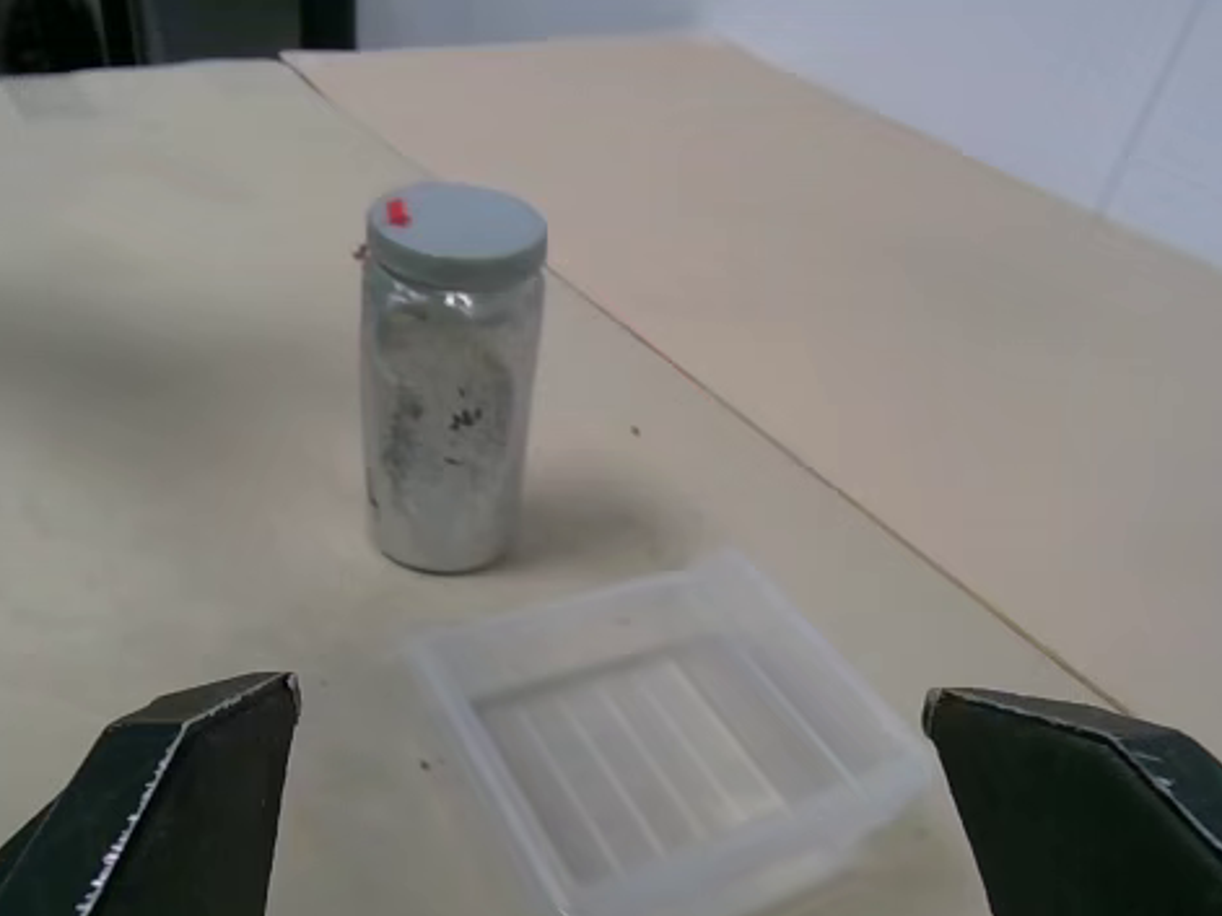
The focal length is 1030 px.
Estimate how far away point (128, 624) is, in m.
0.309
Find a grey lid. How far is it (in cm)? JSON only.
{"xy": [463, 237], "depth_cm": 28.4}
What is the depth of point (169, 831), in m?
0.070
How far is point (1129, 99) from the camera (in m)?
0.666
